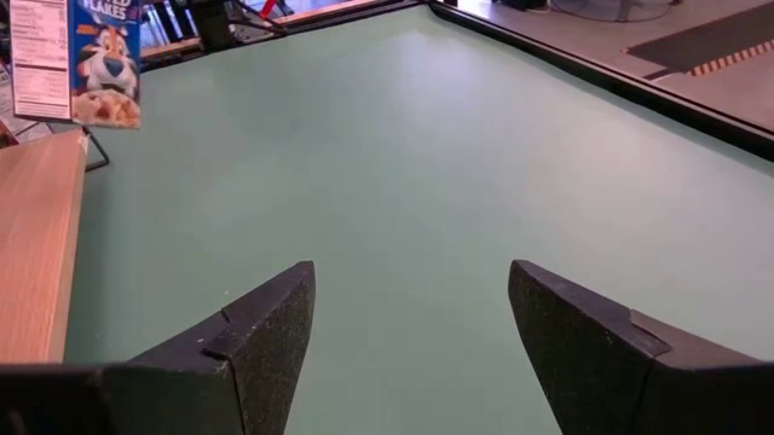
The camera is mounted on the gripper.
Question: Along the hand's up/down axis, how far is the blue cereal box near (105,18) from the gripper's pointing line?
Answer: up 8.9 centimetres

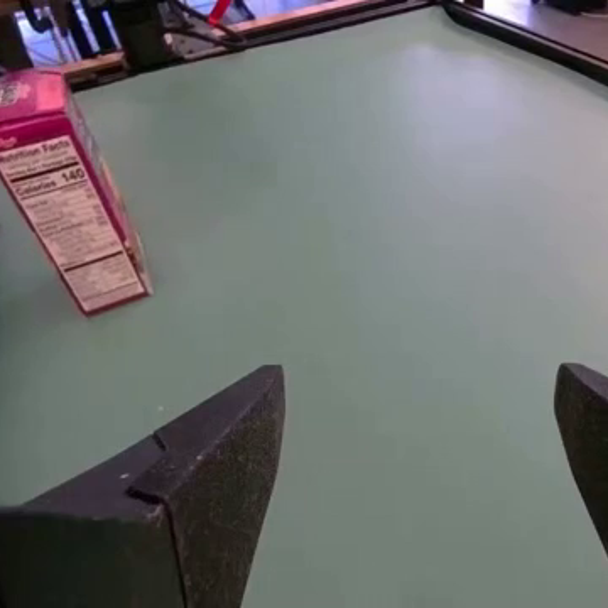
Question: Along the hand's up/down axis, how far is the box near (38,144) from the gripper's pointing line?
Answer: up 3.2 centimetres

